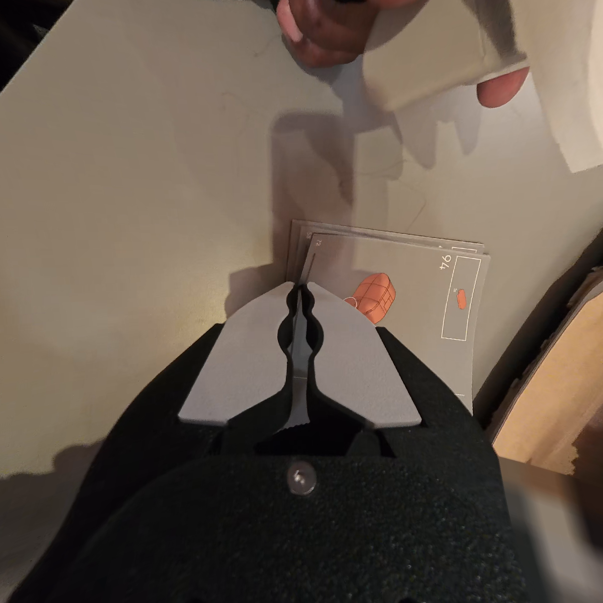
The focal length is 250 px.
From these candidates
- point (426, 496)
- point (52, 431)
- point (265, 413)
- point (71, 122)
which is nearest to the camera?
point (426, 496)

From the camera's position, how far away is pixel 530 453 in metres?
0.198

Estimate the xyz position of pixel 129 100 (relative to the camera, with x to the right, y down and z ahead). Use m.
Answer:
(-0.091, -0.106, 0.134)

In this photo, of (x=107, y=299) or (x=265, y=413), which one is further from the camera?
(x=107, y=299)

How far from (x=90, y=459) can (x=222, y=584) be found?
191mm

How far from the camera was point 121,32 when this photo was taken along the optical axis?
0.420 ft

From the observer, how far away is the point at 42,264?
14.3 centimetres

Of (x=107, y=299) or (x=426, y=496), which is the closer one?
(x=426, y=496)

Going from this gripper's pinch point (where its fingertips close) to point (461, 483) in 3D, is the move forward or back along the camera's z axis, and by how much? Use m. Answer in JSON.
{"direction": "back", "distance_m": 0.091}

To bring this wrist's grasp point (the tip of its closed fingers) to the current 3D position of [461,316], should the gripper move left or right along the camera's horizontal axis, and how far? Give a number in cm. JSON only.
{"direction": "right", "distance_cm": 10.7}

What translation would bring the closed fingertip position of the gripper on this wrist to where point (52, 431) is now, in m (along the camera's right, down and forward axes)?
(-0.157, 0.091, 0.016)

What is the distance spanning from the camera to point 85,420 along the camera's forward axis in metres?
0.162

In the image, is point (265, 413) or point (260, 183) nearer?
point (265, 413)

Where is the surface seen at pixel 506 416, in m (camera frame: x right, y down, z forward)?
(0.147, 0.083, 0.182)

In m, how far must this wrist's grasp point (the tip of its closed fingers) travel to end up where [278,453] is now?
0.117

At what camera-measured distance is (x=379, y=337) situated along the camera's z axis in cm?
9.1

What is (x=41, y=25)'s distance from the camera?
0.473 ft

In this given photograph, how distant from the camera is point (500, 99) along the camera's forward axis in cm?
10.5

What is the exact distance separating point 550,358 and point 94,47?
0.339 m

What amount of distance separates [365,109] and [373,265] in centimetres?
8.9

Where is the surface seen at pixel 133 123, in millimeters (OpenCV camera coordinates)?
(-90, -95, 136)

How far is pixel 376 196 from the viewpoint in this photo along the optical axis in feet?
0.507

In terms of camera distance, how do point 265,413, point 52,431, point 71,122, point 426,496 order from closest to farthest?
point 426,496
point 265,413
point 71,122
point 52,431

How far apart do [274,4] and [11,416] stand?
27.6cm

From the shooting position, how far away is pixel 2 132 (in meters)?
0.131

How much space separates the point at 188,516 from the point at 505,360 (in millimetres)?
219

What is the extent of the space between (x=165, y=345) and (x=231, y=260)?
6.8cm
